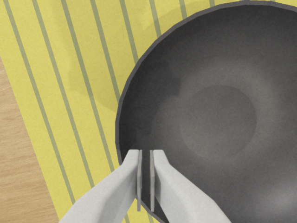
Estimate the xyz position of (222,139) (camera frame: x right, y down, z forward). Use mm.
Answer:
(79, 30, 185)

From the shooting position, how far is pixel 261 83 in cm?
17.2

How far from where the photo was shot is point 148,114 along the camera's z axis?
0.554 ft

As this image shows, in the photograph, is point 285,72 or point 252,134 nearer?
point 285,72

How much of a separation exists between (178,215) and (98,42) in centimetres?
16.6

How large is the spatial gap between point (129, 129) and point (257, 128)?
0.134 metres

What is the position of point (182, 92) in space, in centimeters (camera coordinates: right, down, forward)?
(3.5, -1.9, 17.7)

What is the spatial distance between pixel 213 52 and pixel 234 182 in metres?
0.136

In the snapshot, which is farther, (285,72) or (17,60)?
(17,60)

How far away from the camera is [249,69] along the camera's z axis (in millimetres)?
168

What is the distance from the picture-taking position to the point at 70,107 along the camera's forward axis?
18.8 cm

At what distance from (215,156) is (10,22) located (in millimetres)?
253

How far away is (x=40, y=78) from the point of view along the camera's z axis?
18.4 centimetres

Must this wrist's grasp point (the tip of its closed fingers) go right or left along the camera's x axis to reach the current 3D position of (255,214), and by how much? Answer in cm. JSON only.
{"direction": "right", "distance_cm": 10.5}

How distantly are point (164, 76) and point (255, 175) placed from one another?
14.1 cm

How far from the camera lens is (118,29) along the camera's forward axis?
17.4cm

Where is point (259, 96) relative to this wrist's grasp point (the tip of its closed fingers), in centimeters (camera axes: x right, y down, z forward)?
(11.4, -5.3, 4.9)

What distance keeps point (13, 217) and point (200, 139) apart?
52.89 inches

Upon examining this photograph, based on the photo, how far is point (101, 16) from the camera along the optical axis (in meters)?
0.172

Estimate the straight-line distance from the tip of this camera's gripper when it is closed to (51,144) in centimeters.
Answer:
12.7

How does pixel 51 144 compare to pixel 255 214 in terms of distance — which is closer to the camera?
pixel 255 214

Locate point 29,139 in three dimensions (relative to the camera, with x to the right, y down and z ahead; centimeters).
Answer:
(-65.2, 15.3, 94.9)

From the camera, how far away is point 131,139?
0.518 ft

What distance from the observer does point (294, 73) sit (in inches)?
6.16
